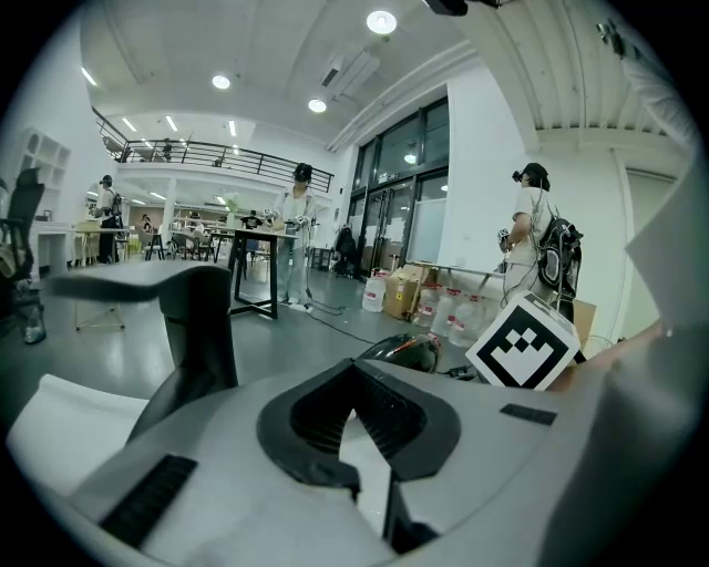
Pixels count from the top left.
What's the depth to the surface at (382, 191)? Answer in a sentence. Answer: The surface at (382, 191) sits 3.83 m from the camera.
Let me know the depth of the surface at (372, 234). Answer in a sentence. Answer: The scene depth at the surface at (372, 234) is 4.15 m.
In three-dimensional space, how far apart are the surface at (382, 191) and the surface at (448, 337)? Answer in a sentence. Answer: A straight line from the surface at (382, 191) to the surface at (448, 337) would be 3.60 m long.
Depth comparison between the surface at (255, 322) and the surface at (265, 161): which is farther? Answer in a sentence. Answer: Between the surface at (255, 322) and the surface at (265, 161), the more distant from the lens is the surface at (265, 161).
